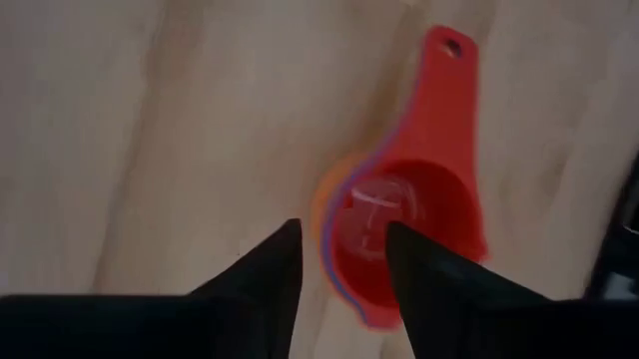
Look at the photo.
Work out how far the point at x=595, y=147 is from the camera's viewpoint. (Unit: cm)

Somewhere near 23 cm.

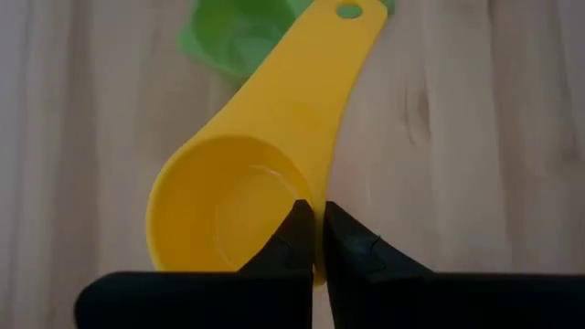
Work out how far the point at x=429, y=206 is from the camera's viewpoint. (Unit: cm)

Somewhere near 17 cm.

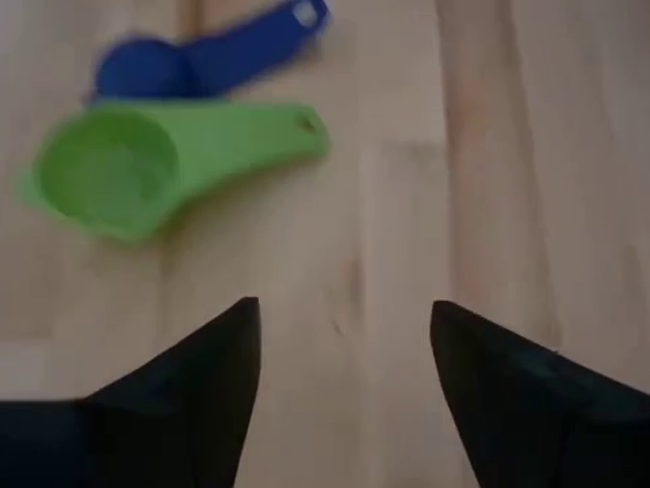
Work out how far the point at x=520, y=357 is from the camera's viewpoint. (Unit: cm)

Somewhere near 8 cm.

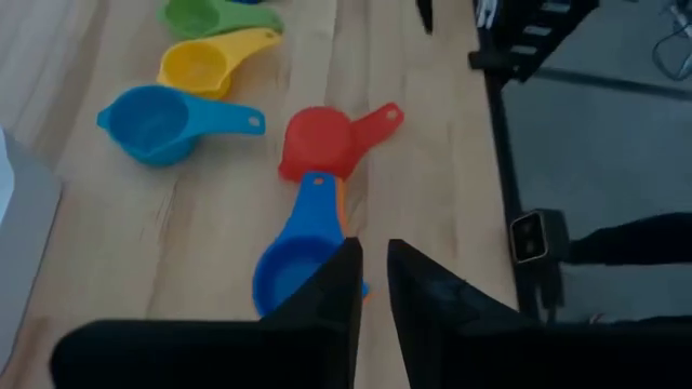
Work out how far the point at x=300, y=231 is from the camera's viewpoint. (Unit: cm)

Somewhere near 26 cm.

